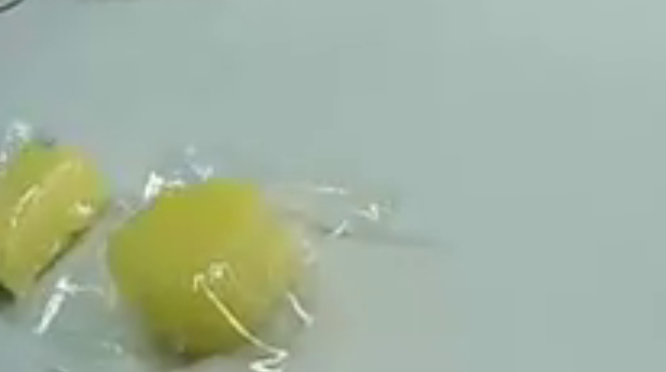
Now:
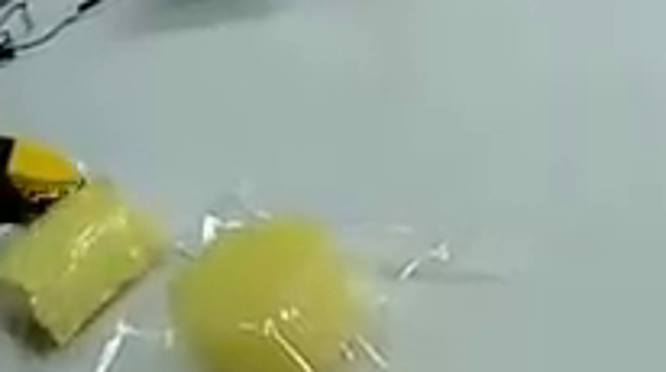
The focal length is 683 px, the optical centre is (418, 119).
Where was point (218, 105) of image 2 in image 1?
[174, 69]
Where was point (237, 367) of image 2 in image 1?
[170, 322]
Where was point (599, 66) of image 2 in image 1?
[546, 35]
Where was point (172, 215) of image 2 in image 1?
[118, 173]
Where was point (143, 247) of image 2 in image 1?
[87, 205]
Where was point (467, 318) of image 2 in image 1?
[396, 279]
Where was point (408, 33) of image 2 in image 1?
[363, 1]
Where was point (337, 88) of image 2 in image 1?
[289, 53]
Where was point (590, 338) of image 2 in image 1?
[514, 301]
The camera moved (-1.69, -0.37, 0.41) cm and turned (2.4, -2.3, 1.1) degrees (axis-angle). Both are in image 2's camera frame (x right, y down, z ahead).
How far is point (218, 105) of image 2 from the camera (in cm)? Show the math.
Same point in image 1: (174, 69)
Lens distortion: too large to triangulate
Estimated depth ≈ 53.8 cm
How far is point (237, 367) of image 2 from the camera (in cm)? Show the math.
Same point in image 1: (170, 322)
Lens distortion: too large to triangulate
Estimated depth ≈ 25.0 cm
